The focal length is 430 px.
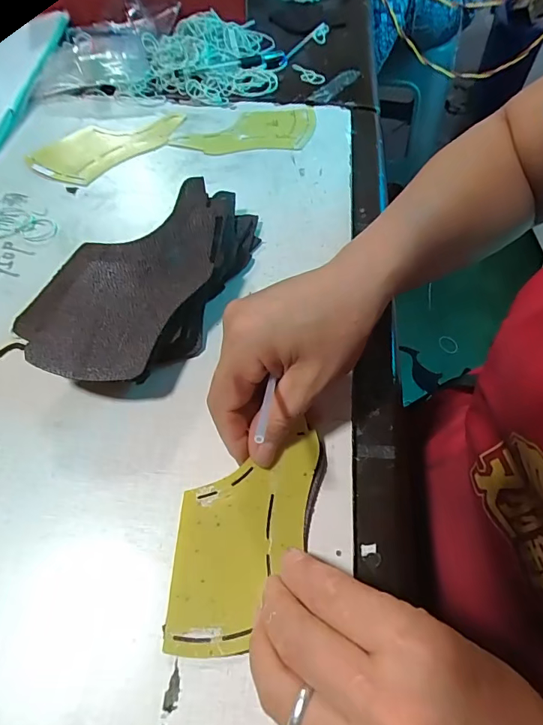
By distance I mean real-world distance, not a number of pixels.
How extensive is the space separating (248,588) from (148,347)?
0.493 feet

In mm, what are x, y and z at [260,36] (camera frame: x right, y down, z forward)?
(-14, -429, 561)

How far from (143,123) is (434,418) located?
0.42m

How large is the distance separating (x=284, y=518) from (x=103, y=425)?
0.13 metres

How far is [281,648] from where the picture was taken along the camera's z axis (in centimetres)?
16.5

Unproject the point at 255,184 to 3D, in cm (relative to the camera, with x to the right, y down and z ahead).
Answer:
(-1.5, -16.5, 39.4)

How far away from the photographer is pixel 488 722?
144 millimetres

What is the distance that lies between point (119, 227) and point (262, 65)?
0.30 meters

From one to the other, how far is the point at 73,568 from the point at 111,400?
0.328ft

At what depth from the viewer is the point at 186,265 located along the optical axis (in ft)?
0.96

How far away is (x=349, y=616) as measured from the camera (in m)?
0.17

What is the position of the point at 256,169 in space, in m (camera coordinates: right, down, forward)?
(-0.014, -0.184, 0.407)

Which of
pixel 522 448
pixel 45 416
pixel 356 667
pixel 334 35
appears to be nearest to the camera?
pixel 356 667

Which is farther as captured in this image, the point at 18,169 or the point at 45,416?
the point at 18,169

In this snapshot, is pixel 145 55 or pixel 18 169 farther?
pixel 145 55

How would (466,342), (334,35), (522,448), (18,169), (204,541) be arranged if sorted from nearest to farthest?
(522,448)
(204,541)
(18,169)
(334,35)
(466,342)

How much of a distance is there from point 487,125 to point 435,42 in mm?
1104

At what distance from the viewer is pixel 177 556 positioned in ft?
0.74

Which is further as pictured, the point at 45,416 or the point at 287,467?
the point at 45,416

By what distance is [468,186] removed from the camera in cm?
29.7

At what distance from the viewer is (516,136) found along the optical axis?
0.30 m

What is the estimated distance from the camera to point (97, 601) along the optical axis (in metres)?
0.23

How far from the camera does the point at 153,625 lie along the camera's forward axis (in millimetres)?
217
